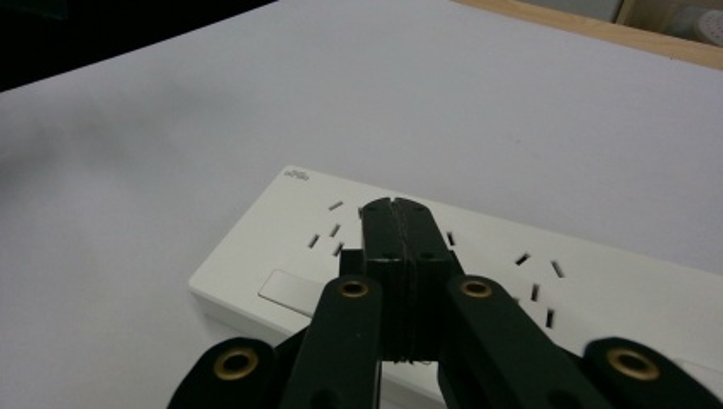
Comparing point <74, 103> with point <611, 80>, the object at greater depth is point <74, 103>.
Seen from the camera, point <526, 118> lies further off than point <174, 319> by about 8.7 centimeters.
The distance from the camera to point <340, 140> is 26.0 centimeters.
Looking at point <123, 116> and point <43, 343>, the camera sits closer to point <43, 343>.
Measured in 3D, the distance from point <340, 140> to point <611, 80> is 21.6 centimeters.
